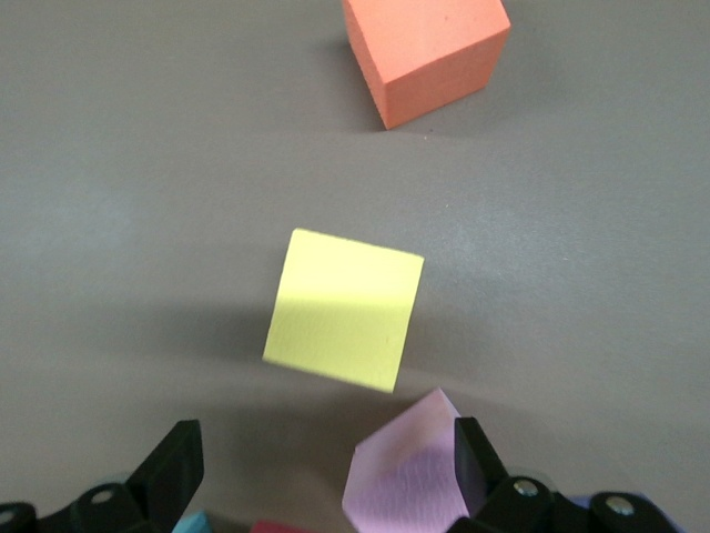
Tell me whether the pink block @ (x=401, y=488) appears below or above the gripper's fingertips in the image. below
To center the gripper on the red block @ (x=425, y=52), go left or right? right
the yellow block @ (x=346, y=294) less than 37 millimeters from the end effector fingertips no
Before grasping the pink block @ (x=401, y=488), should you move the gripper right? yes
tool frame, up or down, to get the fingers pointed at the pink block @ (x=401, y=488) down
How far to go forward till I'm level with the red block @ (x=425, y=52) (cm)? around 4.9 centimeters
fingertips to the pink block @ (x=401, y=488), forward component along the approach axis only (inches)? around 0.4 inches
